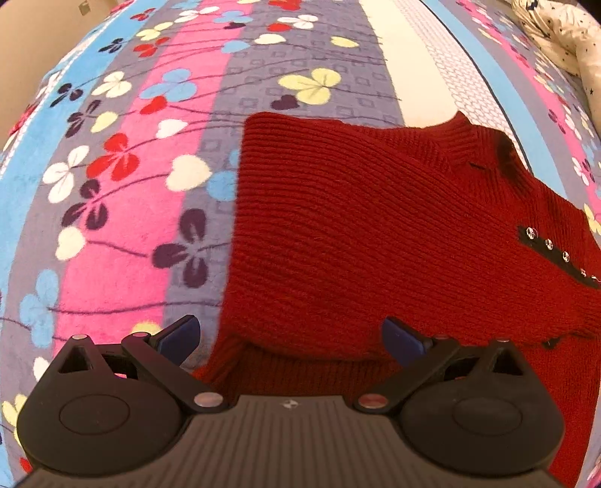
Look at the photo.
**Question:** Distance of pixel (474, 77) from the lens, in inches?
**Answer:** approx. 13.0 inches

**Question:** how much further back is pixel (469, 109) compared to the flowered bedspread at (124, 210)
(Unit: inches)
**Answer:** approx. 3.0 inches

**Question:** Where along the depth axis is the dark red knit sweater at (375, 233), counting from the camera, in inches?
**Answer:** approx. 7.0 inches

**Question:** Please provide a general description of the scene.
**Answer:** A dark red ribbed garment lies on a brightly striped cover decorated with flowers and hearts. Two black gripper fingers extend into view from the bottom edge, and a pale patterned fabric is partly visible in the upper right corner.

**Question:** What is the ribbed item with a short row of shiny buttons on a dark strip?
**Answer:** A sweater

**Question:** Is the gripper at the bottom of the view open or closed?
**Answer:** Open

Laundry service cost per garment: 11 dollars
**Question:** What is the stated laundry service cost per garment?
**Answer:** 11 dollars

